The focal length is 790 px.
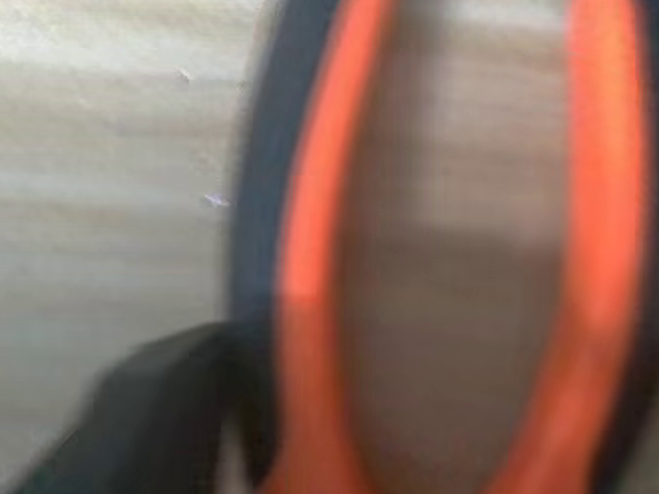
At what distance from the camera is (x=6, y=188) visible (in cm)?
11.0

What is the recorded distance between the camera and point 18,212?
4.33 inches

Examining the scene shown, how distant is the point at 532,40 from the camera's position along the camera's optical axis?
10.3 cm

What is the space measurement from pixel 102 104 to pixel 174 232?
0.020m

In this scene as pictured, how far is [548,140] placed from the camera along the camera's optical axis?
103 millimetres

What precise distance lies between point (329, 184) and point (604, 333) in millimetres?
37

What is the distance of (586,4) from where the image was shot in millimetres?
95

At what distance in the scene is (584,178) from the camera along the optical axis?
0.095m

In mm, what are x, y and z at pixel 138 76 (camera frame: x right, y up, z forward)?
(-26, 23, 109)

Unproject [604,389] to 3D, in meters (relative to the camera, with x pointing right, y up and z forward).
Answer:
(0.032, -0.016, 0.088)

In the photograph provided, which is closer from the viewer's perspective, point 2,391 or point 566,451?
point 566,451

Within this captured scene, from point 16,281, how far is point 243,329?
0.038 metres

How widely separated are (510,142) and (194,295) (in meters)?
0.047

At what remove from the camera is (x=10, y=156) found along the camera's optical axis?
11.0cm

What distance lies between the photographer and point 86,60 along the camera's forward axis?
10.9 cm

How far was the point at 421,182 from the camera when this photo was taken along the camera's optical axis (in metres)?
0.104

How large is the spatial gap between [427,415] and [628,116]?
0.046 m

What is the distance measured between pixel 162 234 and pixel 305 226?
24 mm

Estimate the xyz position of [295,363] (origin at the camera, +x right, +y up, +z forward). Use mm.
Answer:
(-4, -14, 91)
